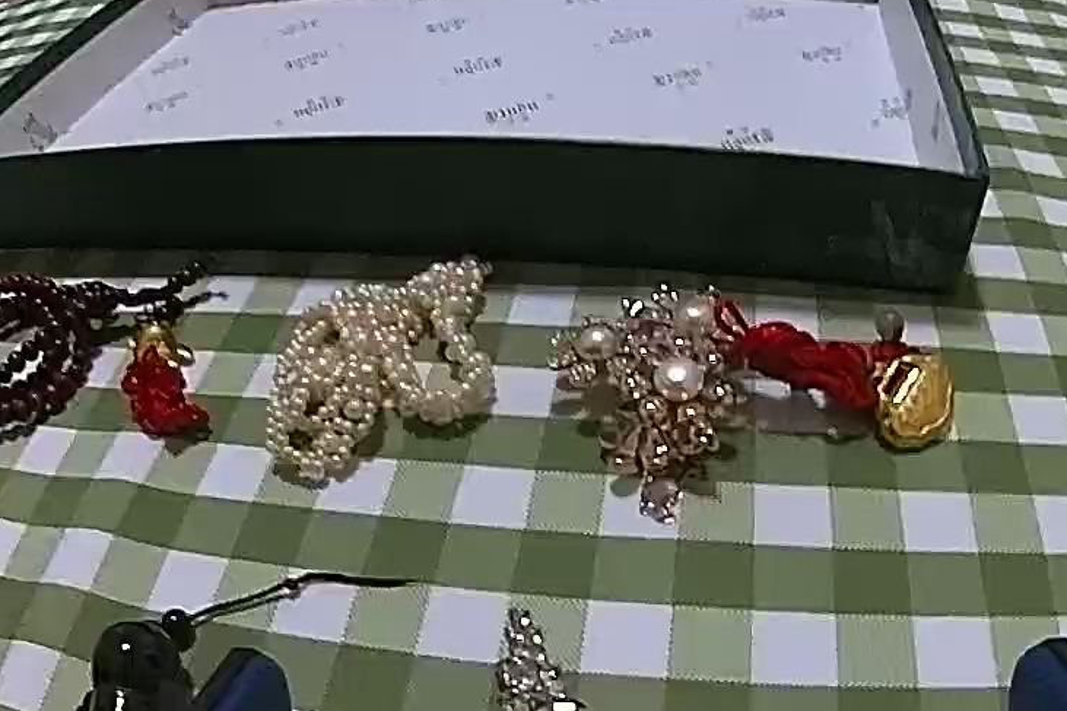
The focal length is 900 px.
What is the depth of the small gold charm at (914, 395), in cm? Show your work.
Real span ~ 2.1 cm
Opposite edges: (914, 352), (914, 450)
Span in pixels = 450 - 352 = 98 px
Depth = focal length * real span / span in pixels = 900 * 2.1 / 98 = 19.3 cm
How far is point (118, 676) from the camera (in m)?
0.13
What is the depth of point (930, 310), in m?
0.21
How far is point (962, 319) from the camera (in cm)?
20.6
